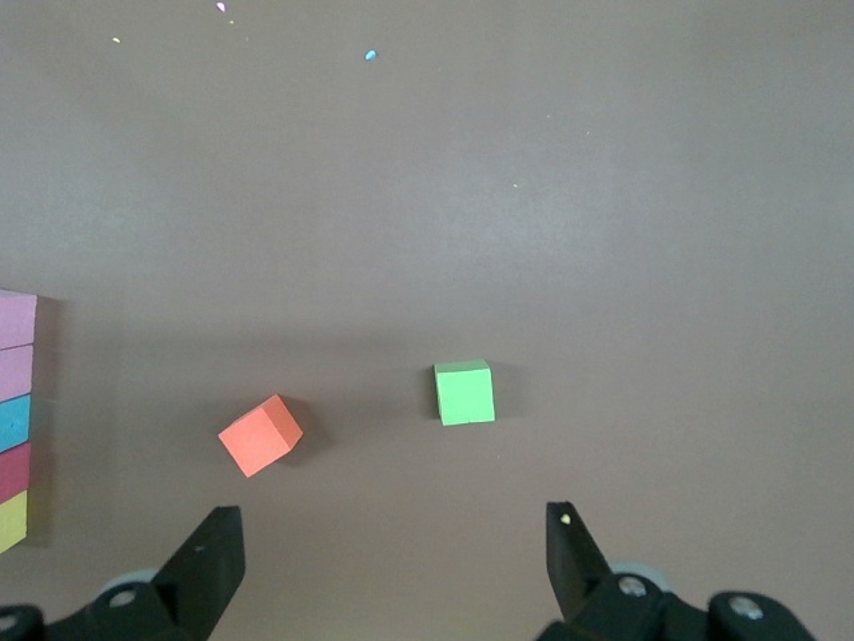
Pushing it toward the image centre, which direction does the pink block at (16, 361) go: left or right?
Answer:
right
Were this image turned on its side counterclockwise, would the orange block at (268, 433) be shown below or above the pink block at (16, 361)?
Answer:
above
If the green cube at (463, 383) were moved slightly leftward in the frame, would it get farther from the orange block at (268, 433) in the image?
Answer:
no
